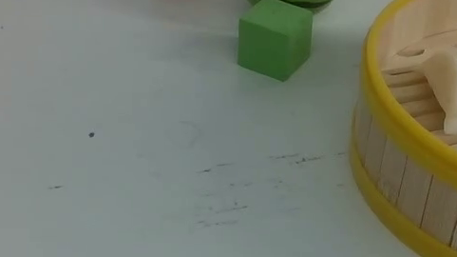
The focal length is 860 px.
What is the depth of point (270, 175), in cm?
47.2
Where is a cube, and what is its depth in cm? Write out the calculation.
Location: (274, 24)
Endpoints: (239, 27), (310, 51)
Apparent size = √((310 − 239)² + (51 − 27)²) = 75 px
Real size ≈ 4.8 cm
Depth = focal length × real size / apparent size = 860 × 4.8 / 75 = 55.0 cm
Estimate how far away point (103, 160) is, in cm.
47.2
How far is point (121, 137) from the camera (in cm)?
48.8
